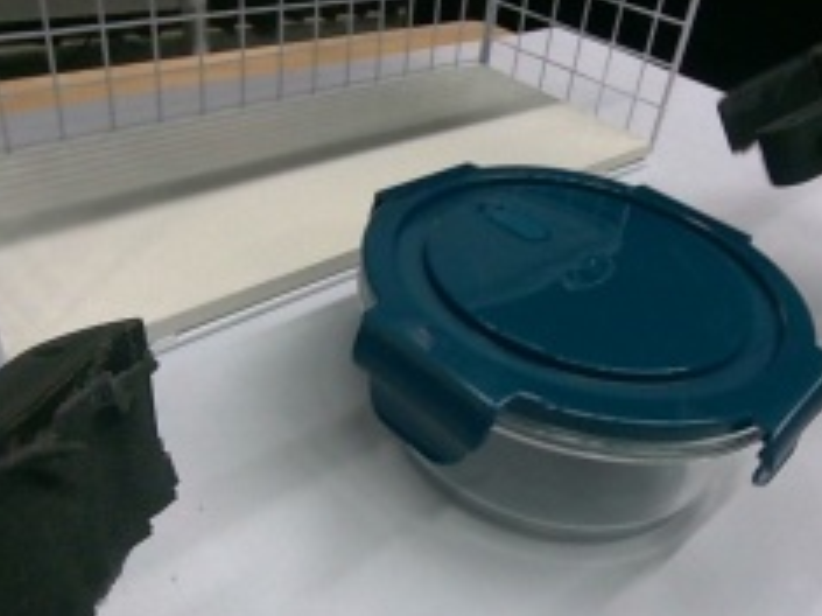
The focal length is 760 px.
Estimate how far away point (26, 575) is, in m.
0.07
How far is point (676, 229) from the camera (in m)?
0.28
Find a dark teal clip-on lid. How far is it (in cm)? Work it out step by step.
Location: (592, 309)
Endpoints: (367, 309), (814, 333)
Apparent size = sqrt((814 - 367)^2 + (333 - 309)^2) = 448 px
True size ≈ 14.1 cm
Depth = focal length * true size / apparent size = 760 * 14.1 / 448 = 23.9 cm
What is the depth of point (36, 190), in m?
0.34
